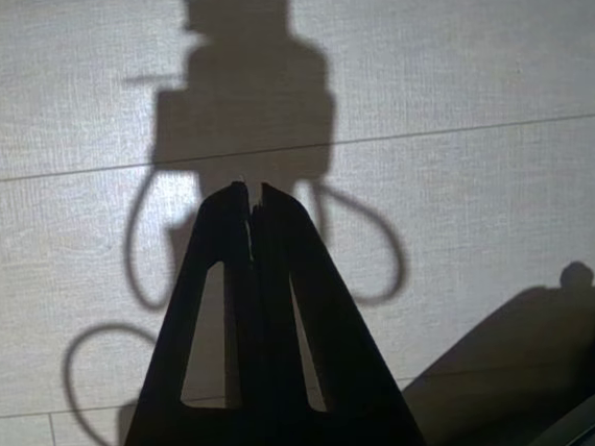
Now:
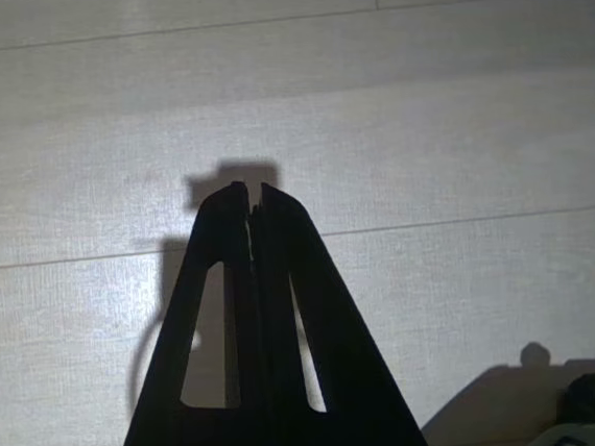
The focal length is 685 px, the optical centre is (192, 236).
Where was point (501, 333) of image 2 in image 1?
[542, 252]
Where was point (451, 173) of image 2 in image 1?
[500, 67]
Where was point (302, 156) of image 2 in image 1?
[324, 48]
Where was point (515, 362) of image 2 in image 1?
[554, 283]
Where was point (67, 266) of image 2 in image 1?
[50, 181]
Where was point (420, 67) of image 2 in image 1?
out of view
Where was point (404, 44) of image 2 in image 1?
out of view
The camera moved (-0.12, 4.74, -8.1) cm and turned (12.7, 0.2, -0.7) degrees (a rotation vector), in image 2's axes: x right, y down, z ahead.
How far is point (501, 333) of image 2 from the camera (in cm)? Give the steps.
Match in image 1: (542, 252)
Lens distortion: small
Without the rotation = (542, 252) rotated by (-12.7, -0.2, 0.7) degrees = (549, 412)
Shift in y = 412 - 333 = 79 px
Pixels from centre = 412 - 236 = 176 px
Depth = (focal length * move down - pixels from centre * move ahead) / shift = (685 * 4.74 - 176 * (-8.1)) / 79 = (3246.9 - (-1425.6)) / 79 = 4672.5 / 79 = 59.1 cm
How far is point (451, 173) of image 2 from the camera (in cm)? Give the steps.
Match in image 1: (500, 67)
Lens distortion: small
Without the rotation = (500, 67) rotated by (-12.7, -0.2, 0.7) degrees = (490, 226)
Shift in y = 226 - 173 = 53 px
Pixels from centre = 226 - 236 = -10 px
Depth = (focal length * move down - pixels from centre * move ahead) / shift = (685 * 4.74 - (-10) * (-8.1)) / 53 = (3246.9 - 81) / 53 = 3165.9 / 53 = 59.7 cm
